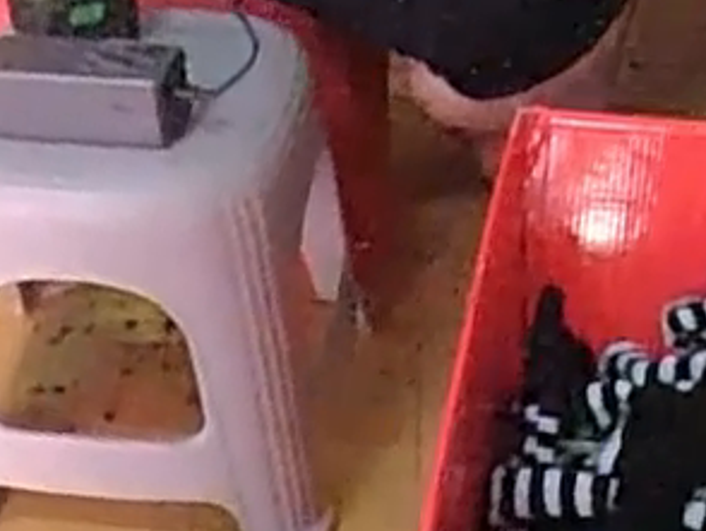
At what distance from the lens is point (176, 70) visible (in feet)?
3.07

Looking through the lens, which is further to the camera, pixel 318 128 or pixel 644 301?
pixel 318 128

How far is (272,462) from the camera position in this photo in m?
1.01

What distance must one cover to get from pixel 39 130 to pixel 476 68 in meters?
0.40

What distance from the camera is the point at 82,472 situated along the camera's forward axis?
3.386ft

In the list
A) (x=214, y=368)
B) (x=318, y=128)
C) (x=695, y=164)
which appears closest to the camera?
(x=695, y=164)

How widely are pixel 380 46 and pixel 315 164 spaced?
0.379ft

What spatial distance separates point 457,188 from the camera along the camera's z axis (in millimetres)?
1220

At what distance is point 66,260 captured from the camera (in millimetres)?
944

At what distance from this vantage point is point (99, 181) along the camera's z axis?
0.94 meters

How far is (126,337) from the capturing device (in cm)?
128.8

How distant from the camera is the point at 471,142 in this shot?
3.910ft

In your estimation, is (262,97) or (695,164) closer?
(695,164)

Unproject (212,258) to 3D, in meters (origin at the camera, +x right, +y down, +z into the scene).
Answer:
(-0.092, -0.005, 0.948)

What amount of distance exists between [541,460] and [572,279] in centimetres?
22.5

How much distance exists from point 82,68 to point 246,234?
15.1cm

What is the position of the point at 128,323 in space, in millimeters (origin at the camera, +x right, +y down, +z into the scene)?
(-200, 51, 1285)

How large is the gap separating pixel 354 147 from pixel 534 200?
36.0 cm

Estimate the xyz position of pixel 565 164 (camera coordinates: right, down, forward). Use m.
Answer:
(0.130, -0.062, 0.890)

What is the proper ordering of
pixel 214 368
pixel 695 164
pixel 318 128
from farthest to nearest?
pixel 318 128 → pixel 214 368 → pixel 695 164

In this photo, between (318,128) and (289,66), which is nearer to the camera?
(289,66)

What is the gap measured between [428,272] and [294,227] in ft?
0.42

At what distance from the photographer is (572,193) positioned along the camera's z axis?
2.948ft
